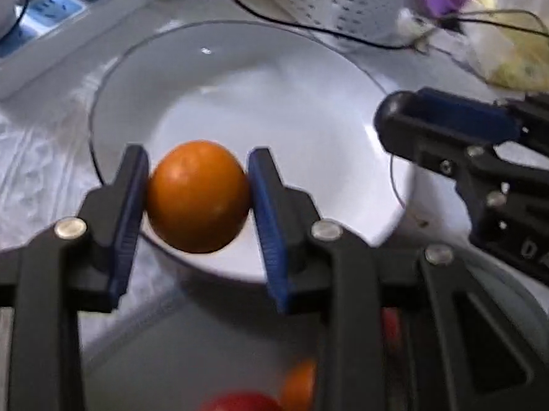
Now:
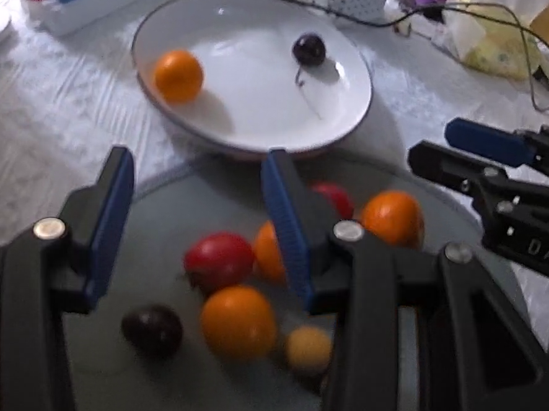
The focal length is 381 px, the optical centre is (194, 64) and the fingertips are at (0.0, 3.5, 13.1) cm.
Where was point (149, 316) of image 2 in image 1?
out of view
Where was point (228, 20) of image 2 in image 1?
[215, 61]
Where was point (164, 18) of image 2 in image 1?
[134, 68]
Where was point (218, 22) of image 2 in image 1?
[202, 66]
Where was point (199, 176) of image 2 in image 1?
[196, 304]
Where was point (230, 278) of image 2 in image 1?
out of view
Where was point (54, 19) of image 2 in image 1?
out of view
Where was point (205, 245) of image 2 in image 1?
out of view
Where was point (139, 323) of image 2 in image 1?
out of view
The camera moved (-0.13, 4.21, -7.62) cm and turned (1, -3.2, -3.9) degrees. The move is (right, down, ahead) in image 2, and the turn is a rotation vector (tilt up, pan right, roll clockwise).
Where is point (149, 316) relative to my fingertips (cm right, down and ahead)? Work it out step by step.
In image 1: out of view, so can't triangulate
Depth ≈ 13.3 cm
Right of the camera ≈ -1.9 cm
Down from the camera ≈ 10.6 cm
Offset = (right, down, depth) − fingertips = (-1.9, 10.6, 13.3) − (0.0, 3.5, 13.1) = (-1.9, 7.1, 0.2) cm
Would the fingertips close on that exact spot? no
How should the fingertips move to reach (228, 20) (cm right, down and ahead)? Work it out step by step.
In image 1: (215, 61)
Lens distortion: small
With the camera's turn undone = (215, 61) rotated by (-1, 3.2, 3.9) degrees = (236, 70)
Shift in y = 70 − 20 = 50 px
Pixels from centre = 70 − 64 = 6 px
Depth = (focal length × move down − pixels from centre × move ahead) / shift = (381 × 4.21 − 6 × (-7.62)) / 50 = (1604.01 − (-45.72)) / 50 = 1649.73 / 50 = 33.0 cm
Right of the camera = (x − centre x) × depth / focal length = (228 − 194) × 33.0 / 381 = 2.9 cm
Down from the camera = (y − centre y) × depth / focal length = (20 − 64) × 33.0 / 381 = -3.8 cm
Offset = (right, down, depth) − fingertips = (2.9, -3.8, 33.0) − (0.0, 3.5, 13.1) = (2.9, -7.3, 19.9) cm
Would the fingertips close on that exact spot? no
